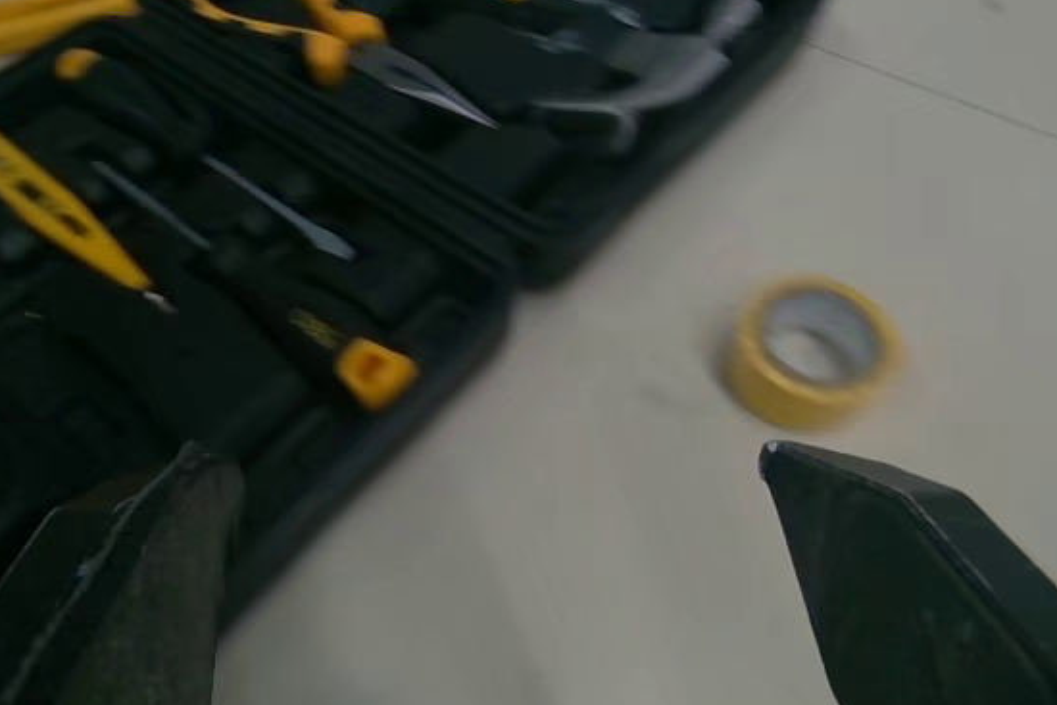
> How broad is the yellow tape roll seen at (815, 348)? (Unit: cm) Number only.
4.7
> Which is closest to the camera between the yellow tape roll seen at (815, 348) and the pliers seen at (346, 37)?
yellow tape roll
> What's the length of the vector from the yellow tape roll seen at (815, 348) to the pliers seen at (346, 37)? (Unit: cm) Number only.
20.2
